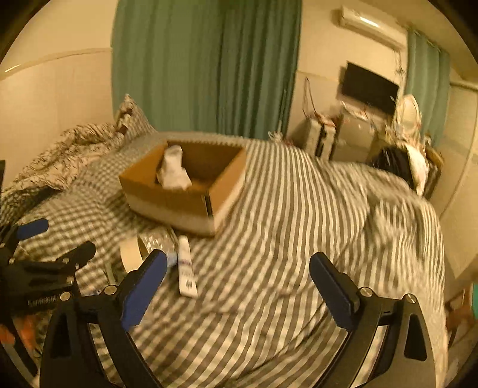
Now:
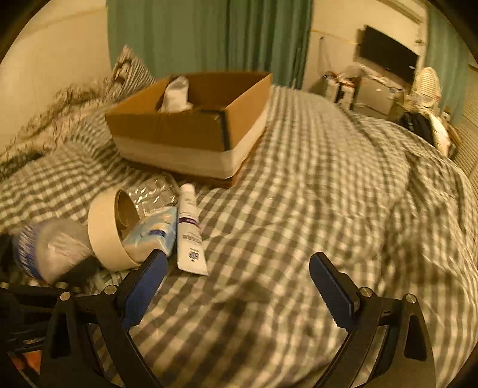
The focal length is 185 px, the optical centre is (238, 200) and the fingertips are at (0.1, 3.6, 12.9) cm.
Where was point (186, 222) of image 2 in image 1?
[183, 264]
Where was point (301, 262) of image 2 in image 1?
[259, 291]
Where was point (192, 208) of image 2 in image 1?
[187, 255]
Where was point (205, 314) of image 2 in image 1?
[196, 320]
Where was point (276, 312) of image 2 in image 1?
[241, 321]
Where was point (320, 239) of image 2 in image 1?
[275, 276]
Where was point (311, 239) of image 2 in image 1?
[267, 276]
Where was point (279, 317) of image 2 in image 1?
[243, 324]
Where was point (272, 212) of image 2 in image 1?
[241, 258]
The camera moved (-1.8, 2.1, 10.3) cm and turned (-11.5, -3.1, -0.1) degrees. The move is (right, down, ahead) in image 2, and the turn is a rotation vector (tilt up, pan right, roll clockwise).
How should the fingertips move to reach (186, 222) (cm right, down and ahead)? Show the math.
Same point in image 1: (183, 264)
Lens distortion: too large to triangulate
Depth by eye ≈ 18.0 cm
Right of the camera ≈ -5.3 cm
Down from the camera ≈ 2.2 cm
From the fingertips = (right, down, depth) - fingertips = (-5.3, 2.2, 18.0) - (0.1, 3.6, 12.9) = (-5.4, -1.4, 5.1) cm
If I closed now, would that point be between the fingertips? no
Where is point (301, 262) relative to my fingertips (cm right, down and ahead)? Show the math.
Same point in image 1: (259, 291)
Lens distortion: too large to triangulate
Depth by eye ≈ 16.3 cm
Right of the camera ≈ 6.0 cm
Down from the camera ≈ 6.0 cm
From the fingertips = (right, down, depth) - fingertips = (6.0, 6.0, 16.3) - (0.1, 3.6, 12.9) = (5.9, 2.4, 3.4) cm
If I closed now, would that point be between the fingertips? no
